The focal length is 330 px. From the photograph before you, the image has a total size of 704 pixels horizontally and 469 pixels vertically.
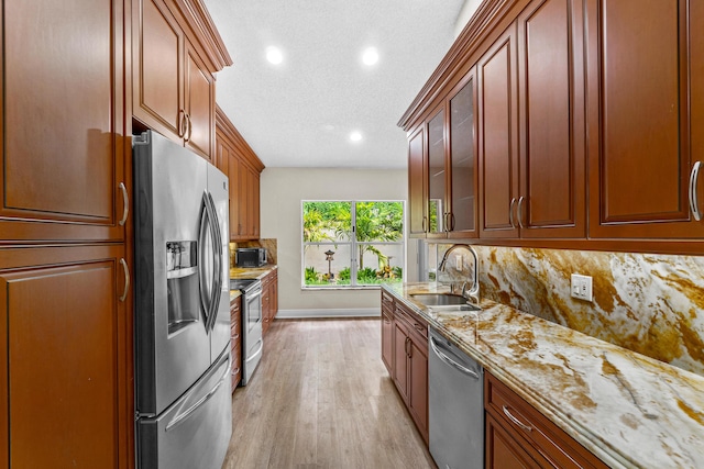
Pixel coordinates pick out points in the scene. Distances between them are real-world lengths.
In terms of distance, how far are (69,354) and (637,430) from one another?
1512 mm

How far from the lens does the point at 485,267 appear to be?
253cm

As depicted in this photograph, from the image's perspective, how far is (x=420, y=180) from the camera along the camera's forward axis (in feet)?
9.82

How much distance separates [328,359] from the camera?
382cm

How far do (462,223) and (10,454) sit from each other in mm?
2172

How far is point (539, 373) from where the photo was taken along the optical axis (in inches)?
44.4

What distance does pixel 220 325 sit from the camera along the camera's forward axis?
1893mm

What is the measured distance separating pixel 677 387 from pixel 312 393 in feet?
8.47

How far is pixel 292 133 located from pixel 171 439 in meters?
3.47

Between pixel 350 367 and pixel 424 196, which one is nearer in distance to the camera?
pixel 424 196

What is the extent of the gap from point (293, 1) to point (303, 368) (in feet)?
10.7

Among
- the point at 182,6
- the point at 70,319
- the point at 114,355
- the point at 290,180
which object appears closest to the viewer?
the point at 70,319

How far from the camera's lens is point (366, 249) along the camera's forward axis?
6062 millimetres

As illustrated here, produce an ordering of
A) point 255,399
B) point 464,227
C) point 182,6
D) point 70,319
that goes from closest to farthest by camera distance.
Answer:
point 70,319 < point 182,6 < point 464,227 < point 255,399

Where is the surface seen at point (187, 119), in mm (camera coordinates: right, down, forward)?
(-863, -606, 1729)

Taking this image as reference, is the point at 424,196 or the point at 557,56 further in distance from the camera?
the point at 424,196

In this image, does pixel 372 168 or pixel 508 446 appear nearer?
pixel 508 446

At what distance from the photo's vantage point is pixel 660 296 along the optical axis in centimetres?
122

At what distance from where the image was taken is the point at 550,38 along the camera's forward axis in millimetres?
1331

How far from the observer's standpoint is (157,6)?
143 cm

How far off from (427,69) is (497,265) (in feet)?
5.56

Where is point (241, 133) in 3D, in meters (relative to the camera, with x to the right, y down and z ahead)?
(-1.37, -1.25, 4.07)

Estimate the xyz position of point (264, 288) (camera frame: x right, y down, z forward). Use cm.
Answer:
(-117, 72, 440)
